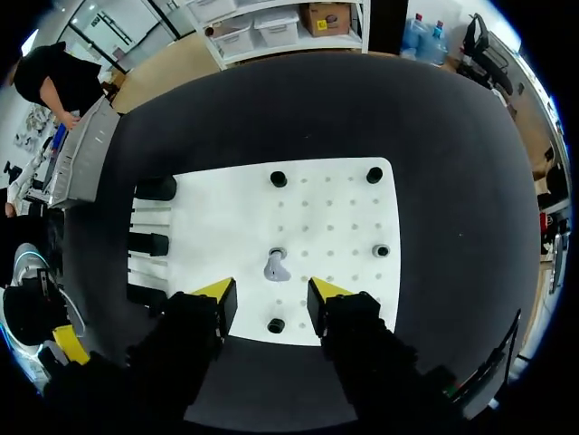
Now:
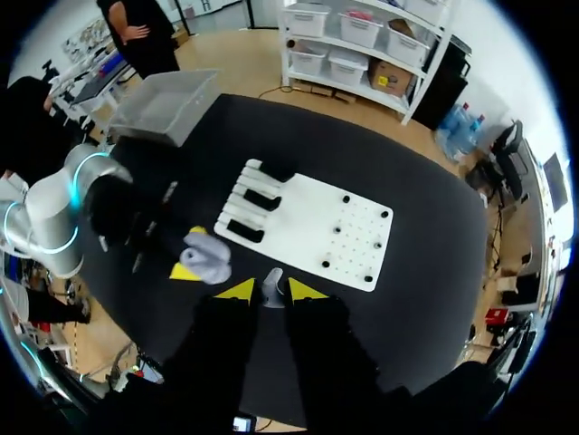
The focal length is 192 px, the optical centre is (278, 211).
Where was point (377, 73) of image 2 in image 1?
[313, 20]
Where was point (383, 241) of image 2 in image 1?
[389, 234]
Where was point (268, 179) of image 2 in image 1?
[155, 204]
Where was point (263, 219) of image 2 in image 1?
[165, 269]
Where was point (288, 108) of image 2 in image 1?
[177, 89]
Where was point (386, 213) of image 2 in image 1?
[377, 171]
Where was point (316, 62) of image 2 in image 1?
[245, 37]
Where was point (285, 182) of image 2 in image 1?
[174, 197]
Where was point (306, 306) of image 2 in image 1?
on the gripper
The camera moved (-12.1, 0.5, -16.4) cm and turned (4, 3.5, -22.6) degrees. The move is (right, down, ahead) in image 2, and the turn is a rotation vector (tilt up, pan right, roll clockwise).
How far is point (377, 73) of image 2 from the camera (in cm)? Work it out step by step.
In image 1: (313, 20)
Lens distortion: too large to triangulate
Depth ≈ 108.5 cm
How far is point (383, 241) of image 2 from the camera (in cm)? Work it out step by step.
In image 1: (389, 234)
Lens distortion: too large to triangulate
Depth ≈ 29.9 cm
